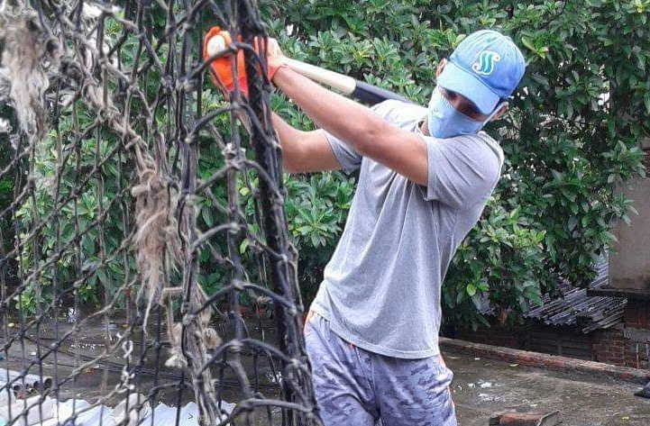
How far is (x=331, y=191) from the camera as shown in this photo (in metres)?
9.48

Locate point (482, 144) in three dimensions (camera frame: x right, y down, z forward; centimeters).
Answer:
(43, -19, 465)

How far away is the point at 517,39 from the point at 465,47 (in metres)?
6.48

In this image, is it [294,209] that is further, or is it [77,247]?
[294,209]

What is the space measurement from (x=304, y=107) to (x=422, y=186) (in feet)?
1.80

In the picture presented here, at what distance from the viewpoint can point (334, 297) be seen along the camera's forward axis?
4793mm

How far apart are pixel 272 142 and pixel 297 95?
97 cm

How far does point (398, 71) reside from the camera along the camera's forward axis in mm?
9961

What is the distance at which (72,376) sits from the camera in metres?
4.96

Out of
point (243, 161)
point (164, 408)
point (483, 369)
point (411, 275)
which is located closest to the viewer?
point (243, 161)

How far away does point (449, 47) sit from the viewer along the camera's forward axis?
35.3 feet

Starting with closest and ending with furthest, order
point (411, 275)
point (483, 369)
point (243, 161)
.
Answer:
point (243, 161), point (411, 275), point (483, 369)

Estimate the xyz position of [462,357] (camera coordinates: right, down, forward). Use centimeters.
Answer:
(102, 107, 1260)

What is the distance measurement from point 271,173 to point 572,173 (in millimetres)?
9264

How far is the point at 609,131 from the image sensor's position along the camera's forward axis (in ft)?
41.6

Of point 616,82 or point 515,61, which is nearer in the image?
point 515,61

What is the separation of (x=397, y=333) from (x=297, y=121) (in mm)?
4791

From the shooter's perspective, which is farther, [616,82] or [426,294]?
[616,82]

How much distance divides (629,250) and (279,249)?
13027 millimetres

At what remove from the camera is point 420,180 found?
4375mm

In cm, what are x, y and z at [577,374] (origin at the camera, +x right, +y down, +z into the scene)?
(173, 111, 1169)

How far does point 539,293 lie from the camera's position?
12.0 metres

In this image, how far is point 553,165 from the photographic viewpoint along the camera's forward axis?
41.1ft
